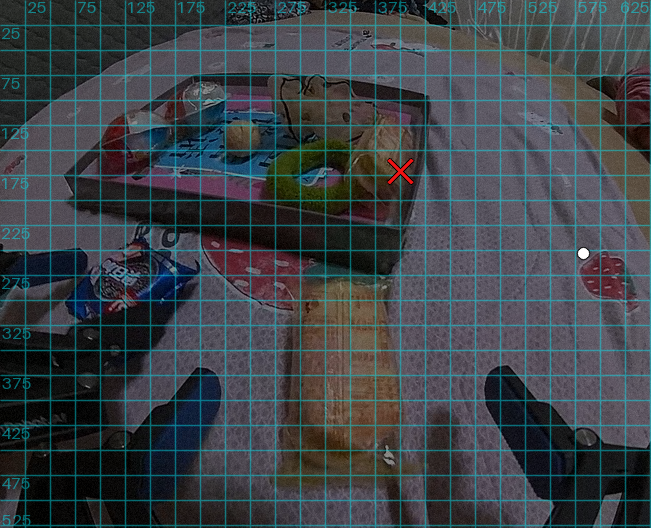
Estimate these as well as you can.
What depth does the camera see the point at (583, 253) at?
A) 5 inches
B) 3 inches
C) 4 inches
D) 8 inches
D
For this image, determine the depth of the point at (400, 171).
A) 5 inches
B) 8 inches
B
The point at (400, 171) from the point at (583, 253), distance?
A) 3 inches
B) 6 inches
B
